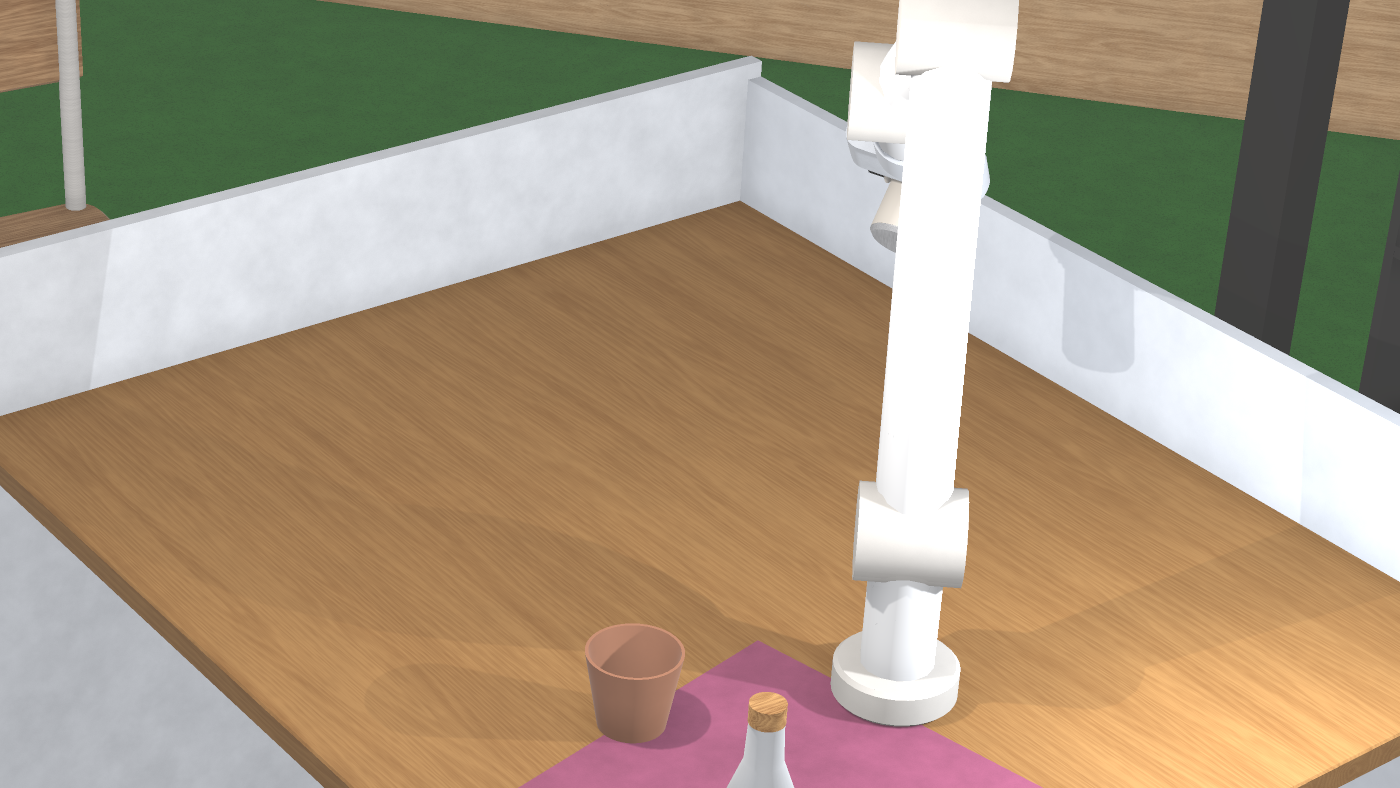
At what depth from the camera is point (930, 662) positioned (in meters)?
2.639

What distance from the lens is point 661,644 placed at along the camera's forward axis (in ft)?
8.556

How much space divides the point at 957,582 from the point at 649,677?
0.283 meters

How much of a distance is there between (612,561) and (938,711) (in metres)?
0.388

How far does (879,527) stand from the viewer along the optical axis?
2552 mm

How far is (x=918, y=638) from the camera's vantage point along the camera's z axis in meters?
2.610

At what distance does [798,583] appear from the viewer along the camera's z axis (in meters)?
2.830

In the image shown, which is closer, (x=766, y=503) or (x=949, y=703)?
(x=949, y=703)

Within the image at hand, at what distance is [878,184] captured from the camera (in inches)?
132.56

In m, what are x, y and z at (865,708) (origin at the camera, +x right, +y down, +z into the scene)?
(0.148, 0.282, 2.624)

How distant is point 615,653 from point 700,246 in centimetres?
94.8

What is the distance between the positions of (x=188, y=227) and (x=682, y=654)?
83.2cm

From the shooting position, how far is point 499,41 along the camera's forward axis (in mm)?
5884

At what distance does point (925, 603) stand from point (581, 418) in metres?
0.613

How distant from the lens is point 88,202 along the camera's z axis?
5.135 m

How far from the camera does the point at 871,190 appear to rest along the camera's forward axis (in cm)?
338.0

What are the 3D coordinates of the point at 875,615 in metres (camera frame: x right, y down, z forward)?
(0.156, 0.197, 2.610)

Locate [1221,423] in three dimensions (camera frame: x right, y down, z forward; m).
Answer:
(0.539, 0.031, 3.030)

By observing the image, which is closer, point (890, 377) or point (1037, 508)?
point (890, 377)

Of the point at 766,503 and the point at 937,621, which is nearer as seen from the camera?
the point at 937,621

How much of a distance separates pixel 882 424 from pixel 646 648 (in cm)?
29.4
